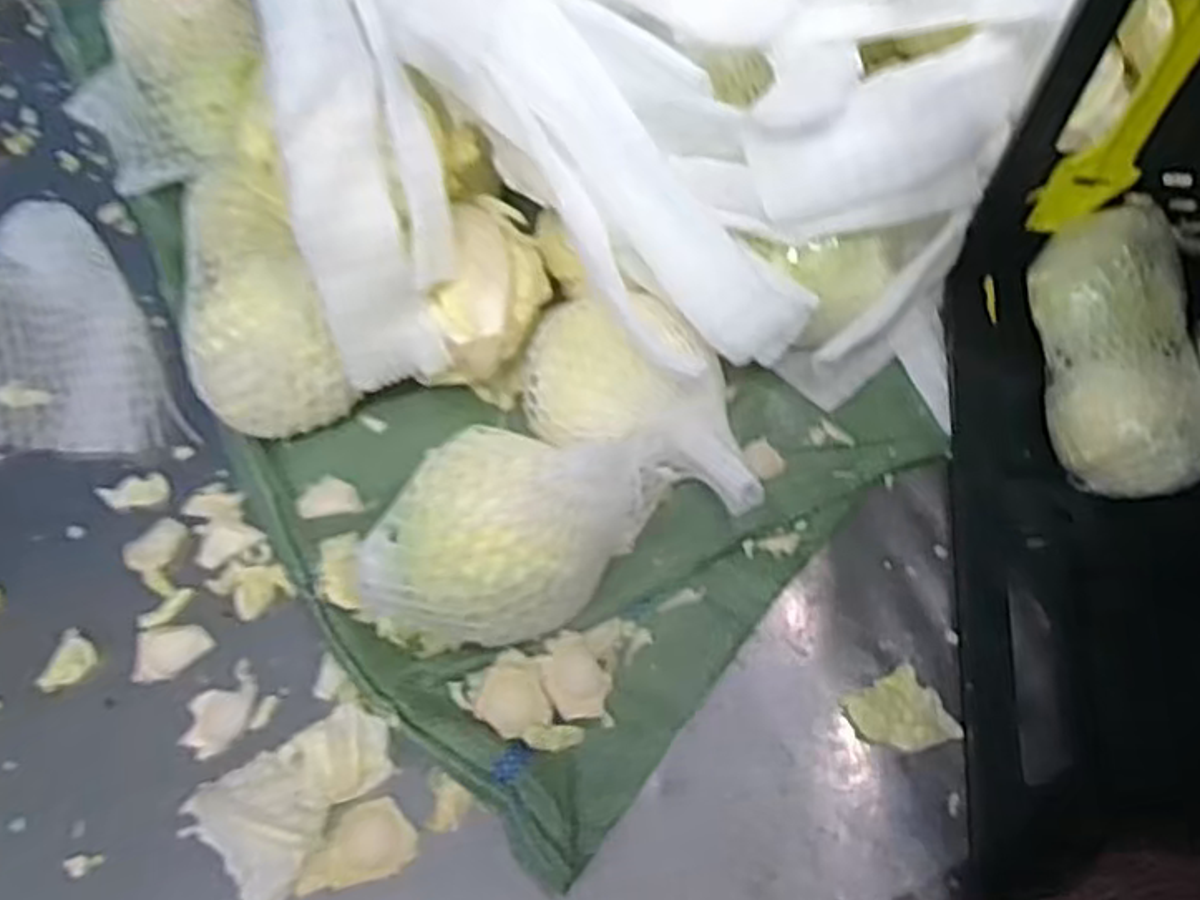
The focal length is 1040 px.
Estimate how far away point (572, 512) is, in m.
0.549
